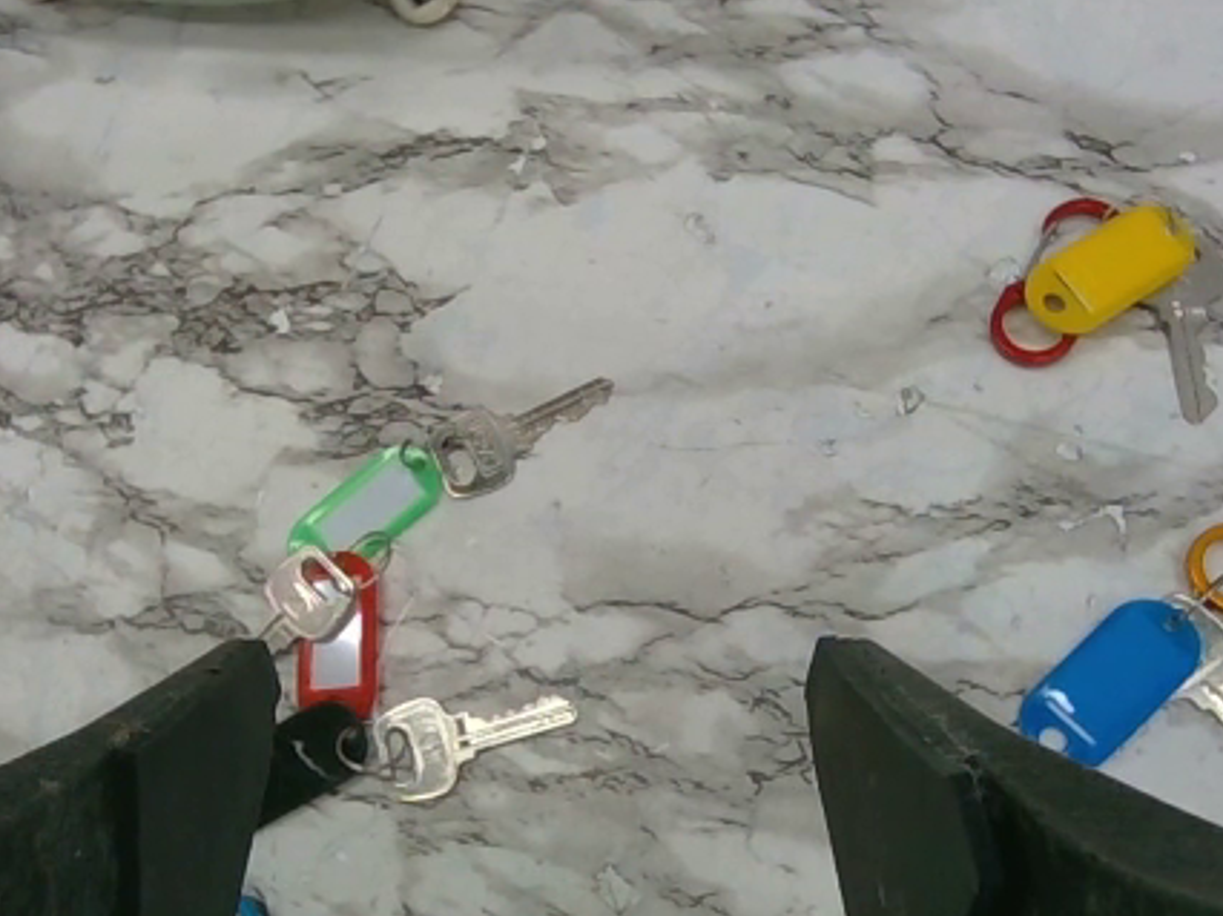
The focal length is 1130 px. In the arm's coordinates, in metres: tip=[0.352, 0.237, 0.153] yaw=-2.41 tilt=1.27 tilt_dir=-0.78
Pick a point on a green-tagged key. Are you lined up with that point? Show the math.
Green-tagged key: at (397, 486)
Spot straight below the gripper: (665, 805)
Offset right in the picture ≈ -0.071 m
Offset up in the picture ≈ 0.089 m
Picture right, in the arm's axes = (cos(yaw), sin(yaw)) = (cos(-2.41), sin(-2.41)) = (-0.744, -0.668)
Picture up, in the arm's axes = (-sin(yaw), cos(yaw)) = (0.668, -0.744)
Move = offset right · picture right + offset up · picture up = -0.071 · (-0.744, -0.668) + 0.089 · (0.668, -0.744) = (0.112, -0.019) m
New position = tip + move = (0.352, 0.237) + (0.112, -0.019) = (0.464, 0.218) m
Length of the move = √(0.112² + (-0.019)²) = 0.114 m
Lined up (within 0.02 m)? 0.114 ≥ 0.02, so no
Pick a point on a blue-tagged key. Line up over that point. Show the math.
Blue-tagged key: at (1144, 647)
Spot straight below the gripper: (665, 805)
Offset right in the picture ≈ 0.115 m
Offset up in the picture ≈ 0.030 m
Picture right, in the arm's axes = (cos(yaw), sin(yaw)) = (cos(-2.41), sin(-2.41)) = (-0.744, -0.668)
Picture up, in the arm's axes = (-sin(yaw), cos(yaw)) = (0.668, -0.744)
Move = offset right · picture right + offset up · picture up = 0.115 · (-0.744, -0.668) + 0.030 · (0.668, -0.744) = (-0.066, -0.099) m
New position = tip + move = (0.352, 0.237) + (-0.066, -0.099) = (0.286, 0.138) m
Length of the move = √((-0.066)² + (-0.099)²) = 0.119 m
Lined up before the move (within 0.02 m)? 0.119 ≥ 0.02, so no
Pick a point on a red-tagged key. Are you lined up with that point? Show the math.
Red-tagged key: at (340, 673)
Spot straight below the gripper: (665, 805)
Offset right in the picture ≈ -0.083 m
Offset up in the picture ≈ 0.037 m
Picture right, in the arm's axes = (cos(yaw), sin(yaw)) = (cos(-2.41), sin(-2.41)) = (-0.744, -0.668)
Picture up, in the arm's axes = (-sin(yaw), cos(yaw)) = (0.668, -0.744)
Move = offset right · picture right + offset up · picture up = -0.083 · (-0.744, -0.668) + 0.037 · (0.668, -0.744) = (0.086, 0.028) m
New position = tip + move = (0.352, 0.237) + (0.086, 0.028) = (0.438, 0.265) m
Length of the move = √(0.086² + 0.028²) = 0.090 m
Lined up (within 0.02 m)? 0.090 ≥ 0.02, so no
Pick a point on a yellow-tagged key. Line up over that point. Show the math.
Yellow-tagged key: at (1138, 251)
Spot straight below the gripper: (665, 805)
Offset right in the picture ≈ 0.130 m
Offset up in the picture ≈ 0.131 m
Picture right, in the arm's axes = (cos(yaw), sin(yaw)) = (cos(-2.41), sin(-2.41)) = (-0.744, -0.668)
Picture up, in the arm's axes = (-sin(yaw), cos(yaw)) = (0.668, -0.744)
Move = offset right · picture right + offset up · picture up = 0.130 · (-0.744, -0.668) + 0.131 · (0.668, -0.744) = (-0.009, -0.184) m
New position = tip + move = (0.352, 0.237) + (-0.009, -0.184) = (0.343, 0.053) m
Length of the move = √((-0.009)² + (-0.184)²) = 0.184 m
Lined up before the move (within 0.02 m)? 0.184 ≥ 0.02, so no
